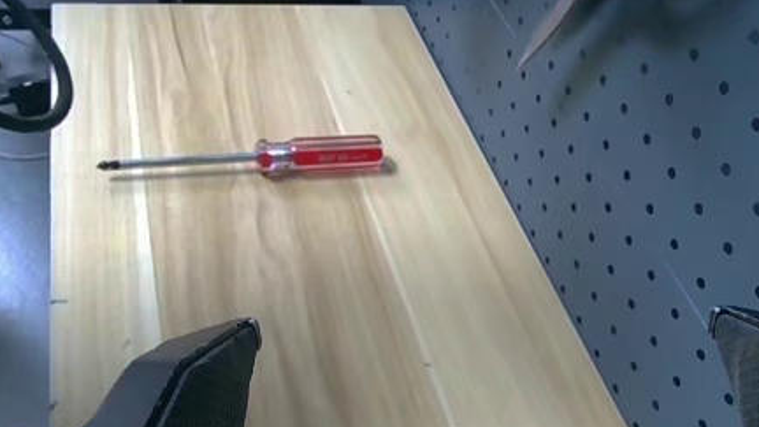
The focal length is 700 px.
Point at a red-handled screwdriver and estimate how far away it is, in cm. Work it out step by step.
Location: (354, 153)
Endpoints: (99, 167), (381, 151)
Size in pixels = sqrt((381 - 99)**2 + (167 - 151)**2) = 282 px
Actual size ~ 17.9 cm
Distance from the camera = focal length * actual size / size in pixels = 700 * 17.9 / 282 = 44.4 cm
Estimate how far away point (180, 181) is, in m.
0.439
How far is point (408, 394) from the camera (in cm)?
37.1
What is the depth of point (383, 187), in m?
0.469
